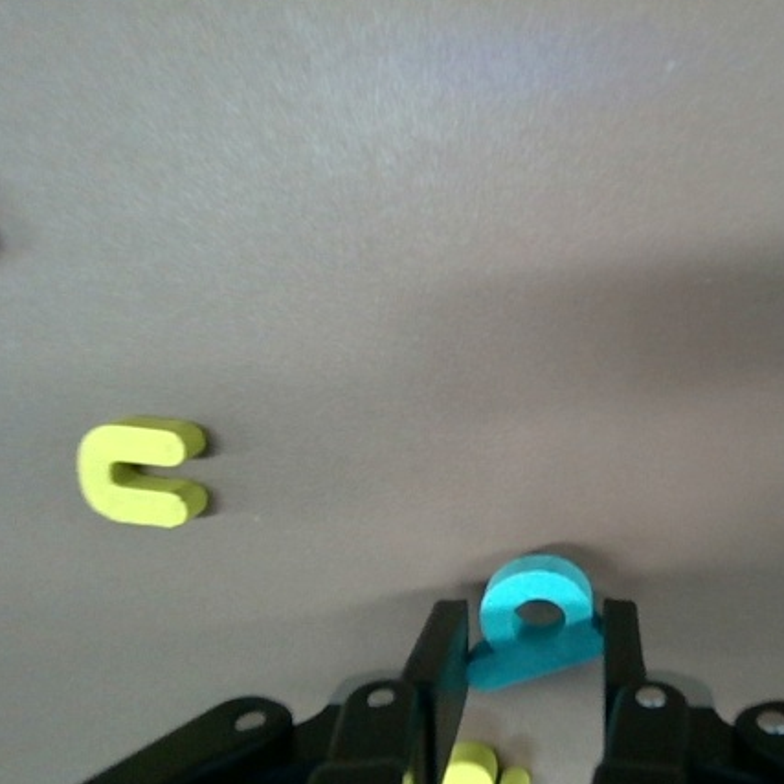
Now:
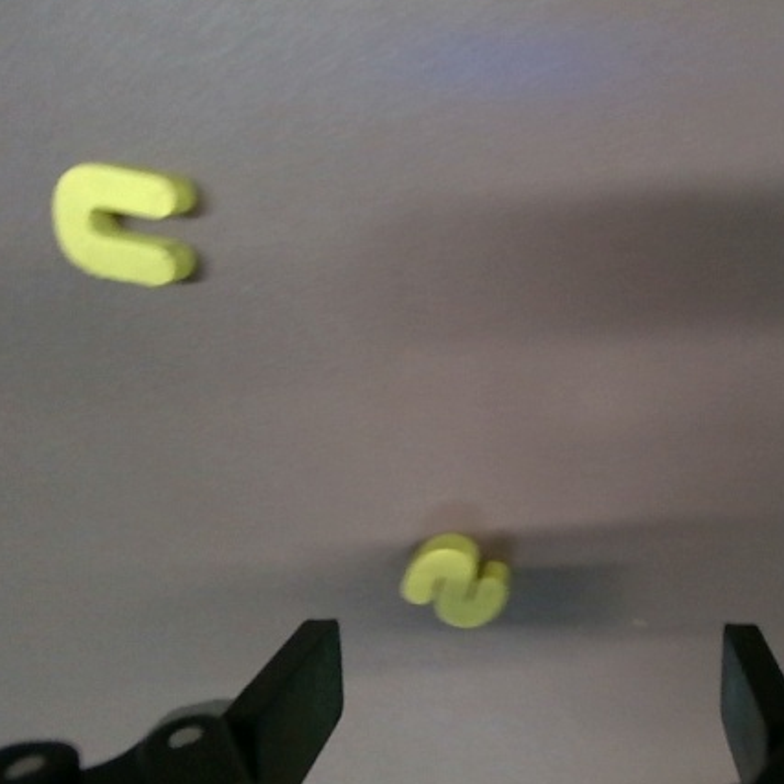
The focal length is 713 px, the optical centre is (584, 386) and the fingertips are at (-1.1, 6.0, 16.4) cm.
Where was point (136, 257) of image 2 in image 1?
[154, 501]
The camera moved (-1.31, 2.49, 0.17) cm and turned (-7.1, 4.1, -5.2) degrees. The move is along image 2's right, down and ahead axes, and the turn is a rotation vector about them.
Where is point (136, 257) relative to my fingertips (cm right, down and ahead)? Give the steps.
Match in image 1: (154, 501)
Lens distortion: small
Without the rotation = (154, 501) rotated by (7.1, -4.1, 5.2) degrees = (80, 372)
Shift in y = 372 - 257 = 115 px
Pixels from centre = 372 - 386 = -14 px
Depth = (focal length · move down - pixels from centre · move ahead) / shift = (713 · 2.49 - (-14) · 0.17) / 115 = (1775.37 - (-2.38)) / 115 = 1777.75 / 115 = 15.5 cm
Right of the camera ≈ -9.9 cm
Down from the camera ≈ -2.8 cm
From the fingertips = (right, down, depth) - fingertips = (-9.9, -2.8, 15.5) - (-1.1, 6.0, 16.4) = (-8.8, -8.8, -0.9) cm
Between the fingers? no
